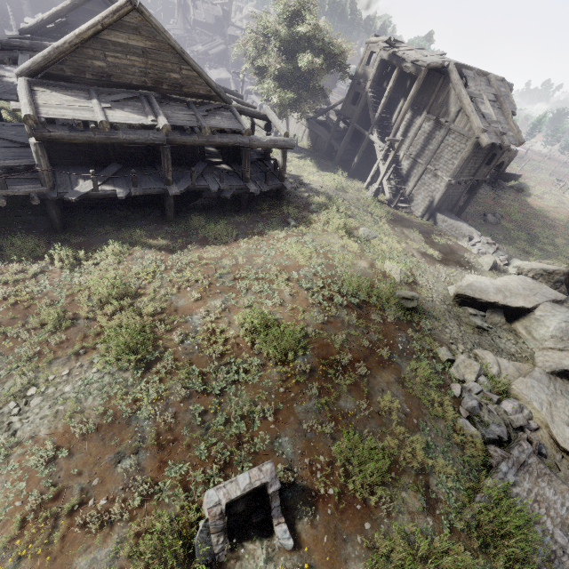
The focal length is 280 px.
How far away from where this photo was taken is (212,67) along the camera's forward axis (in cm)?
4278

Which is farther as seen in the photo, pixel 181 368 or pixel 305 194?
pixel 305 194

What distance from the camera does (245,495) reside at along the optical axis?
5.40 metres

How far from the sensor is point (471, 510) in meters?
6.45

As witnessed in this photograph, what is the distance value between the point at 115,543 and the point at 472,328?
14386 millimetres

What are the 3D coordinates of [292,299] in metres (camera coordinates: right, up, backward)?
(0.33, -0.57, -11.05)

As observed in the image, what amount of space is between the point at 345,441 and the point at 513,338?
11.2 metres

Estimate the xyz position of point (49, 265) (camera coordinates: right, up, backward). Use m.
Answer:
(-8.98, 0.73, -10.87)

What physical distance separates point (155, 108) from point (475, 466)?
56.0 ft

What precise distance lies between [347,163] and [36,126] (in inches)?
1089

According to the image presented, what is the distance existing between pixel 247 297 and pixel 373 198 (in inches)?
587

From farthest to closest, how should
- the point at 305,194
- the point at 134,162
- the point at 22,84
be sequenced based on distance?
1. the point at 305,194
2. the point at 134,162
3. the point at 22,84

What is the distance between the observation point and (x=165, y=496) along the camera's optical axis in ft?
18.9

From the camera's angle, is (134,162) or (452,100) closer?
(134,162)

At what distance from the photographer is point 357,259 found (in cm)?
1414

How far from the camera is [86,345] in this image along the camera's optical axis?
829cm

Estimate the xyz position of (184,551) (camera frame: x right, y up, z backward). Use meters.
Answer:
(-1.81, -4.82, -5.14)

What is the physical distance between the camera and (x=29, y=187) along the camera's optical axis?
11.0 metres

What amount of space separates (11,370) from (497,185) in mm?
51525

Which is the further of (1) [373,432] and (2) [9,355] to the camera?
(2) [9,355]

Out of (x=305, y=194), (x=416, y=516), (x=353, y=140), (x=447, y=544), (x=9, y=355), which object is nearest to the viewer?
(x=447, y=544)

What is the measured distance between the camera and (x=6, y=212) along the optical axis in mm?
12578

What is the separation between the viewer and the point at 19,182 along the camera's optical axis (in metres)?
11.4
